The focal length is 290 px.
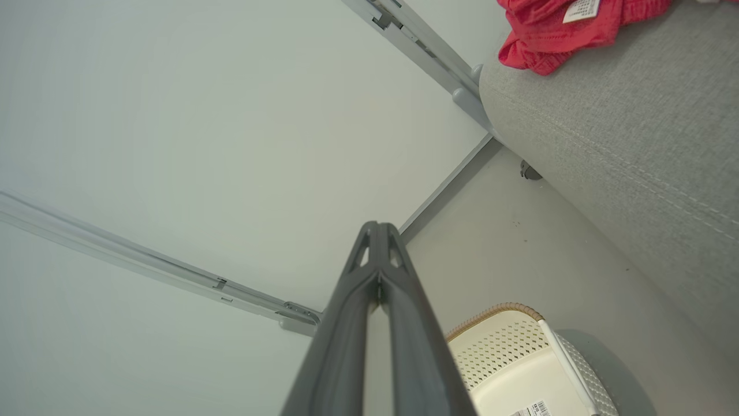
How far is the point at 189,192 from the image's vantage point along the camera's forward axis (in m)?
0.838

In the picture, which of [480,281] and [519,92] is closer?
[519,92]

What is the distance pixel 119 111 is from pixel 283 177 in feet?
1.439

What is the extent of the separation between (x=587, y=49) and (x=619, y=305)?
39.4cm

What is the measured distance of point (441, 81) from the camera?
717mm

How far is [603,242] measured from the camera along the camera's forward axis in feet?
1.590

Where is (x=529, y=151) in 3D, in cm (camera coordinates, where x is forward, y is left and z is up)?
(35.6, -20.5, 7.1)

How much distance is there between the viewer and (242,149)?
77.9 centimetres

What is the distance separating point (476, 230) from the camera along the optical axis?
763mm

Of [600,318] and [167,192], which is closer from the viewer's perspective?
[600,318]

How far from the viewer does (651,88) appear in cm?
19.2

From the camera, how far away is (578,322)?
464 mm

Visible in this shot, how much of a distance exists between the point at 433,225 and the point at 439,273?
0.183 m

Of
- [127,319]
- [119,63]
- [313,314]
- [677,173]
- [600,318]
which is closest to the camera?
[677,173]

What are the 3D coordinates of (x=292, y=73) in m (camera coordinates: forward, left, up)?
(0.687, 0.185, 0.328)

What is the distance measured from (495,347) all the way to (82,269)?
3.434 feet

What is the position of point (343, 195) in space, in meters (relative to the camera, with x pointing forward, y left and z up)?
(0.878, 0.076, 0.037)

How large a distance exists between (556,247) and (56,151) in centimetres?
127.4

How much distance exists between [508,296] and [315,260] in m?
0.644

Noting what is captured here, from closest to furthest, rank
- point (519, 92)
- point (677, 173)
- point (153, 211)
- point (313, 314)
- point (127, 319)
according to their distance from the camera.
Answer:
point (677, 173) < point (519, 92) < point (127, 319) < point (153, 211) < point (313, 314)

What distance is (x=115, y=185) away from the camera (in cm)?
80.8

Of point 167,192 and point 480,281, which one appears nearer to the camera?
point 480,281

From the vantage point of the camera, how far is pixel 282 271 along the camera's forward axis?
1032 millimetres
